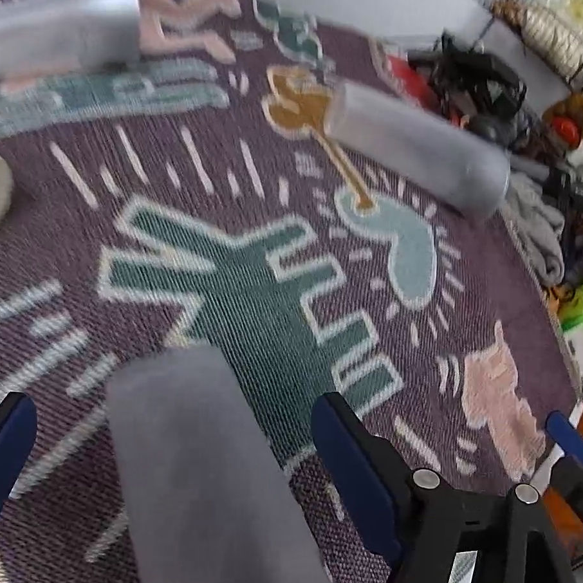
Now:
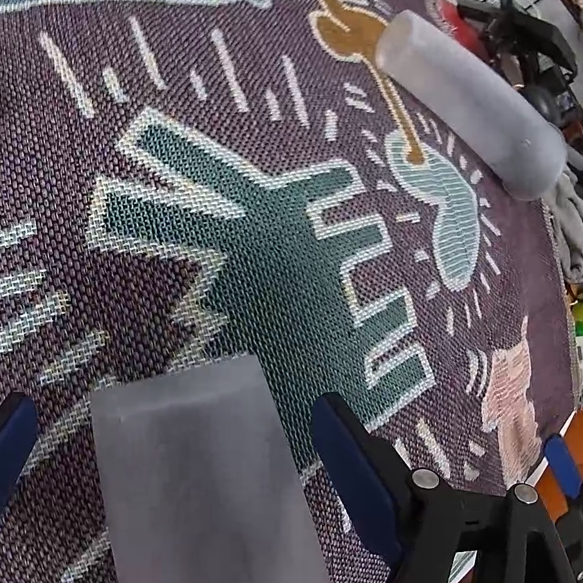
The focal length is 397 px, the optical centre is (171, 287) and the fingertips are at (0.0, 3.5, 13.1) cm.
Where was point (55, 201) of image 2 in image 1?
[73, 266]
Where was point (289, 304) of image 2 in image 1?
[257, 330]
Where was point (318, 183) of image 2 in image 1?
[274, 238]
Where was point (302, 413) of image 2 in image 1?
[279, 413]
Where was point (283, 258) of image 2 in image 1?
[249, 297]
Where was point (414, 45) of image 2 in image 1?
[352, 110]
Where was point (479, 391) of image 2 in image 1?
[455, 390]
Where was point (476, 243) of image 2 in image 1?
[434, 267]
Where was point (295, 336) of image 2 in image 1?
[265, 354]
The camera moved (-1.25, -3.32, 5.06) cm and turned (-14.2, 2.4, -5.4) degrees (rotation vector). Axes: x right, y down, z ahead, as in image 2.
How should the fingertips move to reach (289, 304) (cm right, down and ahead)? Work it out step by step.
Same point in image 1: (257, 330)
Lens distortion: small
Without the rotation = (257, 330) rotated by (14.2, -2.4, 5.4) degrees = (240, 238)
Disparity in y = 238 - 304 = -66 px
Pixels from centre = 238 - 287 = -49 px
Depth = (focal length * move down - pixels from centre * move ahead) / disparity = (397 * (-3.32) - (-49) * 5.06) / (-66) = (-1318.04 - (-247.94)) / (-66) = -1070.1 / (-66) = 16.2 cm
Right of the camera: about 5.0 cm
Down from the camera: about 0.7 cm
From the fingertips = (right, down, depth) - fingertips = (5.0, 0.7, 16.2) - (0.0, 3.5, 13.1) = (5.0, -2.8, 3.1) cm
Between the fingers? no
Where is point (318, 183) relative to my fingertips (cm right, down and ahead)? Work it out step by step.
Same point in image 1: (274, 238)
Lens distortion: too large to triangulate
Depth: about 18.7 cm
Right of the camera: about 7.5 cm
Down from the camera: about -5.3 cm
From the fingertips = (right, down, depth) - fingertips = (7.5, -5.3, 18.7) - (0.0, 3.5, 13.1) = (7.5, -8.8, 5.6) cm
Between the fingers? no
